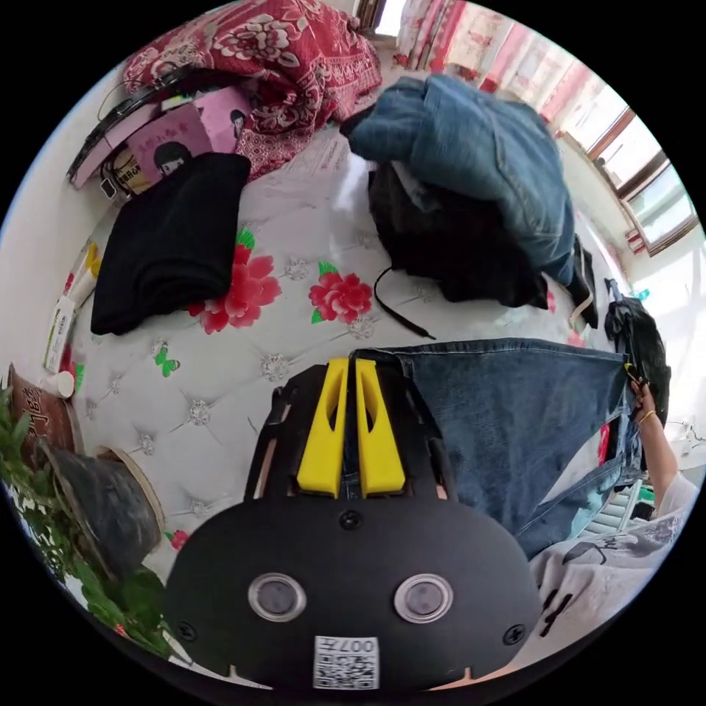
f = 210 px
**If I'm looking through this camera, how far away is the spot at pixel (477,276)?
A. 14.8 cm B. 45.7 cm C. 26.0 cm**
C

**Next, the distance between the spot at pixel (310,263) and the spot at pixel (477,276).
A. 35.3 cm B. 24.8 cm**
B

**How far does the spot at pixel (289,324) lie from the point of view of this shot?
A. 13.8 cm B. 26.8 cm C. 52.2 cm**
B

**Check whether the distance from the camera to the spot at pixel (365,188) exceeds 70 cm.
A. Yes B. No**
B

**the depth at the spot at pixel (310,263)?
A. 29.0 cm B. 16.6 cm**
A

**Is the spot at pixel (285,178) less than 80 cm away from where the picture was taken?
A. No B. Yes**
B

